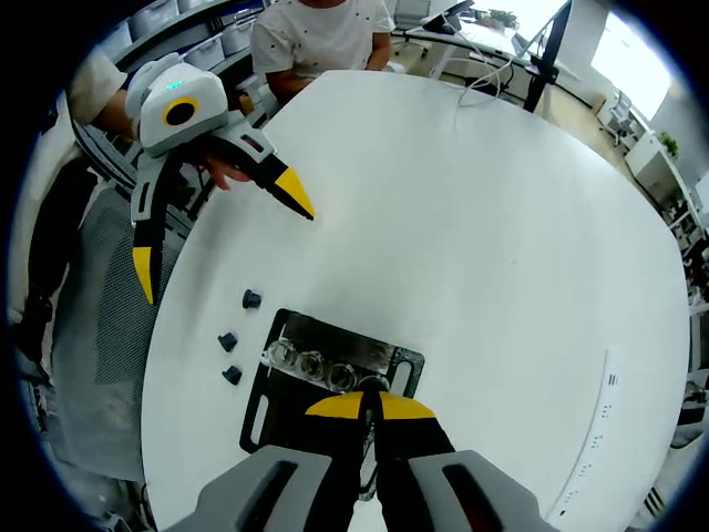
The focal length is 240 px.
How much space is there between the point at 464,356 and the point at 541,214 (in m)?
0.20

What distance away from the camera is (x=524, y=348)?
17.9cm

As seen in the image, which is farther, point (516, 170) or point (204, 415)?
point (516, 170)

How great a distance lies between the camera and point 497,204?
0.741 feet

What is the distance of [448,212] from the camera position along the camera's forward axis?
0.23 m

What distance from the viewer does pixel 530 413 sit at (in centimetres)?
15.8

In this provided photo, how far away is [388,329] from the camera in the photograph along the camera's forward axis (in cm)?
19.4

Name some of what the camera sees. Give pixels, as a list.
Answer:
- white paper strip (608, 413)
- stopper (373, 386)

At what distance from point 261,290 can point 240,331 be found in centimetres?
4.6

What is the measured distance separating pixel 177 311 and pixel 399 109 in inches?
16.30

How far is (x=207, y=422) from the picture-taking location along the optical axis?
0.17 metres

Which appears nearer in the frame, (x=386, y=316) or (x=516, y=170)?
(x=386, y=316)

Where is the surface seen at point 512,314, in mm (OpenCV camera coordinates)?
(139, 32, 189)

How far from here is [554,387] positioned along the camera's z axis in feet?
0.53

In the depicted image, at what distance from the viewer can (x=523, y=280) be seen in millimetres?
198

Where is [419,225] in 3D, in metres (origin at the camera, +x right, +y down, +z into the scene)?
(0.053, -0.054, 0.222)

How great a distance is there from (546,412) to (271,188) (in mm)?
333
